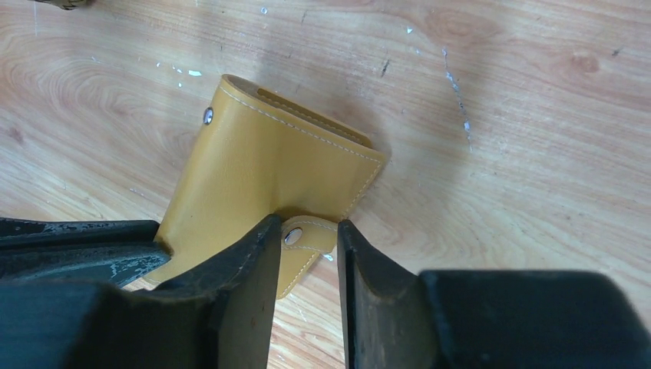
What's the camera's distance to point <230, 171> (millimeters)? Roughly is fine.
130
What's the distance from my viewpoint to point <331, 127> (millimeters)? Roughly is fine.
141
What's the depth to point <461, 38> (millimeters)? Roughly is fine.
128
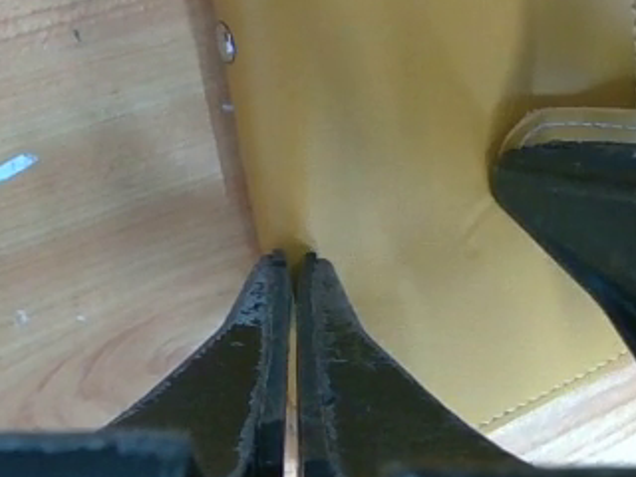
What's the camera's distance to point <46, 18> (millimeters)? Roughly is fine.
128
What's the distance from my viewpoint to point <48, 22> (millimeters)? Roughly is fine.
128
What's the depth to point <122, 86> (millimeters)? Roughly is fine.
136
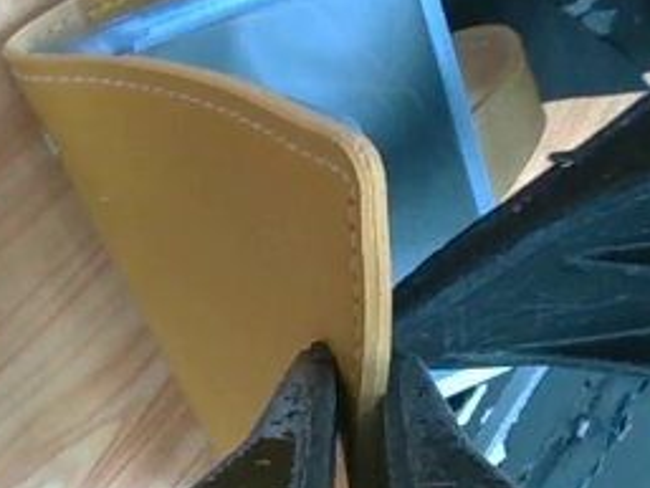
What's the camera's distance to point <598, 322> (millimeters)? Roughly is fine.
176
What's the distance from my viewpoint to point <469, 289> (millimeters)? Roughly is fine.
165
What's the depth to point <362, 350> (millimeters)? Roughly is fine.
129
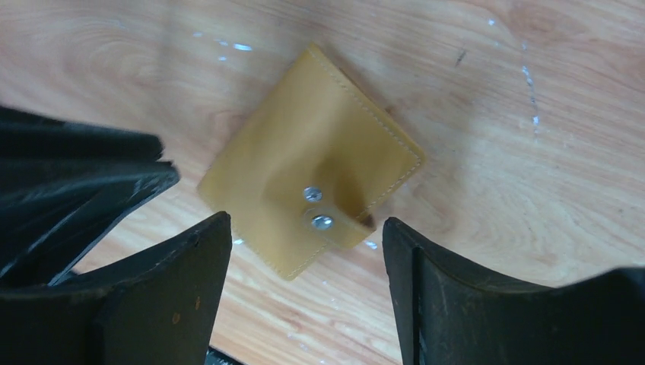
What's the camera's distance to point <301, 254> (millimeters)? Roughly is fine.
181
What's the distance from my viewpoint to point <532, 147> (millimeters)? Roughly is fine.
144
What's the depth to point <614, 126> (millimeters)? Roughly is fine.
134
